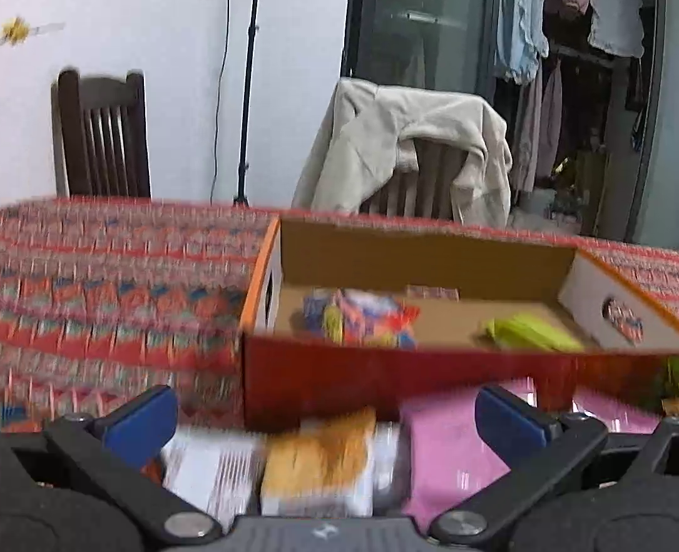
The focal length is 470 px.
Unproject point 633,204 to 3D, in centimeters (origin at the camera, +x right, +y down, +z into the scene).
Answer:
(168.4, -40.5, 227.3)

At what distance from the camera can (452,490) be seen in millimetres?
173

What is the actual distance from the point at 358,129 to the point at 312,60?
0.78 m

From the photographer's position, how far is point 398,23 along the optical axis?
1.89 metres

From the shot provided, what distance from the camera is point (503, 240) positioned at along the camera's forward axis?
1.452ft

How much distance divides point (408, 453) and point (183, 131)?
148.2 cm

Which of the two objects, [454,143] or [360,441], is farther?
[454,143]

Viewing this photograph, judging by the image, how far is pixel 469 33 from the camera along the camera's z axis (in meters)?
1.91

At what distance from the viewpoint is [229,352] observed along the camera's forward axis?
0.33 m

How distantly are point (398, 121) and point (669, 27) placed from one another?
2.00 m

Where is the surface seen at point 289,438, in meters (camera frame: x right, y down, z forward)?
(-0.025, 0.082, 0.226)

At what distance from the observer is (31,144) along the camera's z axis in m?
0.66

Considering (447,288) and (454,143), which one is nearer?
(447,288)

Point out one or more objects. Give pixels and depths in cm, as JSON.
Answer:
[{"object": "white packet", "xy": [213, 474], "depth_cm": 20.0}, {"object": "beige jacket", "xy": [407, 151], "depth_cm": 121.4}, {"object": "green packet", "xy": [532, 333], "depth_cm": 35.5}, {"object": "pink packet", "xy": [441, 449], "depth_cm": 20.1}, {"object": "orange packet", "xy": [322, 461], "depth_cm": 20.0}, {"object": "colourful packet", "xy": [363, 317], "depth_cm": 33.1}]

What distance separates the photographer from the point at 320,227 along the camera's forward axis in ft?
1.41

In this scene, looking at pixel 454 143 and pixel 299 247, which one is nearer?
pixel 299 247

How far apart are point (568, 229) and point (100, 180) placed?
360.7 centimetres

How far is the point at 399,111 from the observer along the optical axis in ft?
3.88
